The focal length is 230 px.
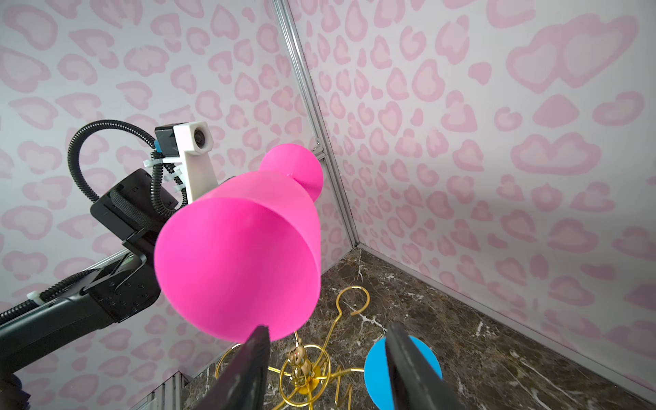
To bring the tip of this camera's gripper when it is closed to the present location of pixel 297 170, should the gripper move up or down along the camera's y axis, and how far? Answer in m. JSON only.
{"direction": "up", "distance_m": 0.088}

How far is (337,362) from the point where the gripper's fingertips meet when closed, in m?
0.578

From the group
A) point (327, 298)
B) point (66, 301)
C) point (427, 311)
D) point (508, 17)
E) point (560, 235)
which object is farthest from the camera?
point (327, 298)

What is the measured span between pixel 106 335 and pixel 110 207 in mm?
564

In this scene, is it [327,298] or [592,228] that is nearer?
[592,228]

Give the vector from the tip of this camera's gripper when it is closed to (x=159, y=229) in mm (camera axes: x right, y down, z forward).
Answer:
(-206, -24, 190)

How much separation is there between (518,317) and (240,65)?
3.067 ft

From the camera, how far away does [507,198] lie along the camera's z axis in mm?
434

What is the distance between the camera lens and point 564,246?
39.4 centimetres

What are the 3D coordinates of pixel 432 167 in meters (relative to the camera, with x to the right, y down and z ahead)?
(0.249, -0.085, 0.537)

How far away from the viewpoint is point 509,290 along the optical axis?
0.514 m

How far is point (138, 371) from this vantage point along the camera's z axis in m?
0.656

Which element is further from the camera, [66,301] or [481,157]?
[481,157]

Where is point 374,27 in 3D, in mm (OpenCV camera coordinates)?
(105, -363, 497)

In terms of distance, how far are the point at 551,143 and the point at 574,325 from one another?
34.0cm

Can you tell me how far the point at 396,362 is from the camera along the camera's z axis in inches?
2.86

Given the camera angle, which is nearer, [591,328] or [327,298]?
[591,328]

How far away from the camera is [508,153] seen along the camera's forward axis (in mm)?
401

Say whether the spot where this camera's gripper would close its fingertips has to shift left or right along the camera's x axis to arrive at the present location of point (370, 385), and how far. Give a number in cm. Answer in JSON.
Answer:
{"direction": "right", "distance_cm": 4.5}

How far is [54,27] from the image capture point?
1.535ft

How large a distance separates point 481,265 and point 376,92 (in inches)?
18.41

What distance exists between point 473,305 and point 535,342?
0.413 ft

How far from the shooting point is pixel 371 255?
2.846 feet

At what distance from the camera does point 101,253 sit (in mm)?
570

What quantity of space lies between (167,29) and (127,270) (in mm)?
576

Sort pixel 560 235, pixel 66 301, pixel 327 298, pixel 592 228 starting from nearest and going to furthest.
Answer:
pixel 66 301 → pixel 592 228 → pixel 560 235 → pixel 327 298

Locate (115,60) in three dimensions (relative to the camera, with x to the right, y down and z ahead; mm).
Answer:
(-481, -312, 523)
